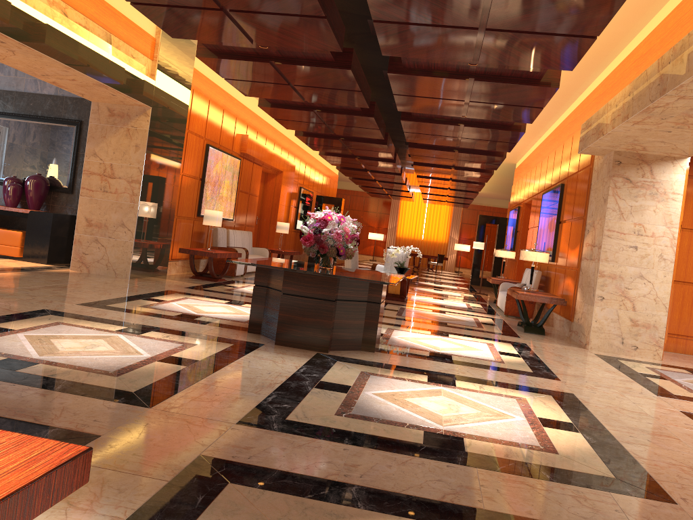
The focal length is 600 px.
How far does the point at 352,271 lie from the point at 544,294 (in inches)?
165

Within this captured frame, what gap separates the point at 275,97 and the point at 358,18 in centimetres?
231

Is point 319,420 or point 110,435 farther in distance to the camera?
point 319,420

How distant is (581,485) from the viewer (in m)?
3.05

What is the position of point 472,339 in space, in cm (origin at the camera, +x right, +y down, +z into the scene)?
(163, 134, 773)

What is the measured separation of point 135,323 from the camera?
5.86 meters

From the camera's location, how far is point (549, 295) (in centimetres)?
933

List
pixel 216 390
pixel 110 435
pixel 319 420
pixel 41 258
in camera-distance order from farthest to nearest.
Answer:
pixel 41 258 > pixel 216 390 > pixel 319 420 > pixel 110 435

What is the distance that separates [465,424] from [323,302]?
2090mm

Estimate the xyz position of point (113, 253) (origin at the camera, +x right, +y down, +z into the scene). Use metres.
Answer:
(-3.71, 0.28, 9.53)

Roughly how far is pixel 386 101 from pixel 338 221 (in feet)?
24.5

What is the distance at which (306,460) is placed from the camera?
2.92 meters

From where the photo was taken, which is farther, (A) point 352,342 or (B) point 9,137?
(B) point 9,137

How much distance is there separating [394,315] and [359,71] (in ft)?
12.1

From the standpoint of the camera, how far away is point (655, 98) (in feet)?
18.5

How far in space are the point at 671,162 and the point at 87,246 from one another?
28.6 ft

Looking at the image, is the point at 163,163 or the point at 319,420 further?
the point at 163,163

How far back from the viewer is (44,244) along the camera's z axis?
1001cm

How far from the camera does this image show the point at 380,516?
242 cm

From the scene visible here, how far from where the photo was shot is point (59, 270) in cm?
943

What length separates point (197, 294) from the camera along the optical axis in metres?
8.64

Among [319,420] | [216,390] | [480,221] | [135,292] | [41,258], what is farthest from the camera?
[480,221]

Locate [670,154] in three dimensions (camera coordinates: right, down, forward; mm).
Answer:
(4268, -1080, 7904)
